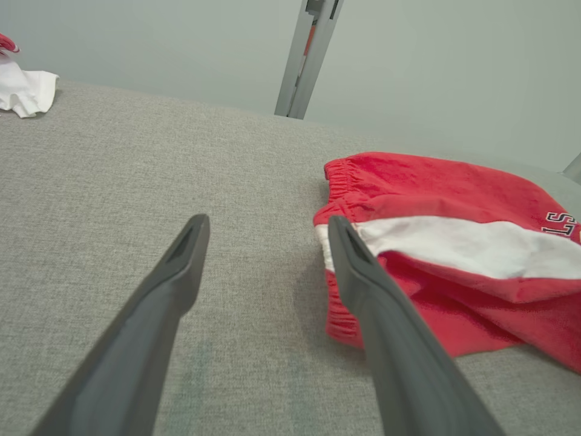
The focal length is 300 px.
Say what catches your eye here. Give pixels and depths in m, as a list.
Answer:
- garment (478, 254): 0.189 m

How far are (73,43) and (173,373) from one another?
2.166 ft

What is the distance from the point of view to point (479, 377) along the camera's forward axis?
0.18 metres

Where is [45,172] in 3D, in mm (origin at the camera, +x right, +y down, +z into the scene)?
(-176, -32, 191)

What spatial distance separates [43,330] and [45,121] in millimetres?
206

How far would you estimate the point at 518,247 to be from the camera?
19.6 centimetres

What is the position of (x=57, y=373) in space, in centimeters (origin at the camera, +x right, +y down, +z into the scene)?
(-10.2, 6.9, 11.8)

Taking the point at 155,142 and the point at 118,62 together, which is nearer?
the point at 155,142

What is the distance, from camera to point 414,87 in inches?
28.36

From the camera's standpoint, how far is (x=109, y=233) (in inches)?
6.76

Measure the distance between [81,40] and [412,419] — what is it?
0.72m

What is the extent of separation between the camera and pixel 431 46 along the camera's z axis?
66.2 centimetres

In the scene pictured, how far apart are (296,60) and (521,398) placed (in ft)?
2.10

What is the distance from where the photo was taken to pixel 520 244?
0.648 feet

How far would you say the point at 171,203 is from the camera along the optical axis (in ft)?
0.67

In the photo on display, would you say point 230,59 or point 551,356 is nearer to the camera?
point 551,356

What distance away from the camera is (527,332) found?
0.20 metres
